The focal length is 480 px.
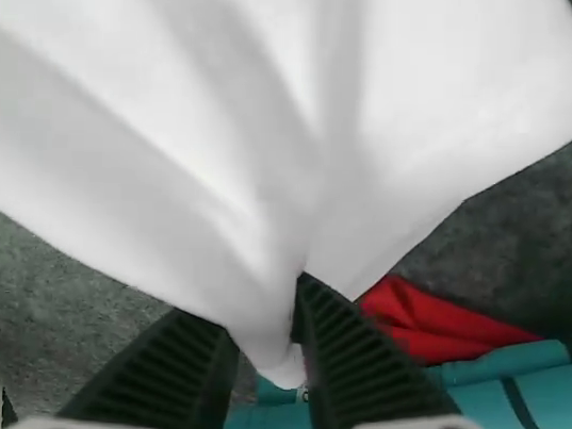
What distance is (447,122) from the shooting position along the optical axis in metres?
0.134

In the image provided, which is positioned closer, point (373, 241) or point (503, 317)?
point (373, 241)

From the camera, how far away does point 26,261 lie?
0.199 m

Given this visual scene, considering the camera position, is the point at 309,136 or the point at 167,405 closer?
the point at 167,405

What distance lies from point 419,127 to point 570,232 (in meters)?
0.063

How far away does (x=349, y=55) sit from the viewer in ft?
0.424

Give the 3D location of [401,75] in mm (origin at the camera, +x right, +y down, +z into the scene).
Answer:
(32, -38, 130)

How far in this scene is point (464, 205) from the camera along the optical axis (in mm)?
153

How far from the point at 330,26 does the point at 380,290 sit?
3.57 inches

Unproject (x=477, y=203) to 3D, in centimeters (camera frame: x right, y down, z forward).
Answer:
(6.2, -0.3, 15.2)

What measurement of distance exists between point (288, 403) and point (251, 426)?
0.014m

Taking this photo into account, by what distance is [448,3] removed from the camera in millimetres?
118

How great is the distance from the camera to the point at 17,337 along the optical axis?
22.3 centimetres

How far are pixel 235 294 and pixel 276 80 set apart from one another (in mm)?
59

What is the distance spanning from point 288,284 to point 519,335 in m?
0.091

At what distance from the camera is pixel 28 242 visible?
0.193 metres

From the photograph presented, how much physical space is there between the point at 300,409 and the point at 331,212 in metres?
0.070

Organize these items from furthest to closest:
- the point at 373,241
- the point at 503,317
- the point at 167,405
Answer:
the point at 503,317, the point at 373,241, the point at 167,405

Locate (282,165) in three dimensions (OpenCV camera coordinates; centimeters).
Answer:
(-0.1, -1.4, 13.7)

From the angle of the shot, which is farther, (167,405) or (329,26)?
(329,26)

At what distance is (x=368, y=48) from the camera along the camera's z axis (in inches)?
5.03

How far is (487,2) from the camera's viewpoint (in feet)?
0.382

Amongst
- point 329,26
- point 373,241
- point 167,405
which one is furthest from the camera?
point 373,241
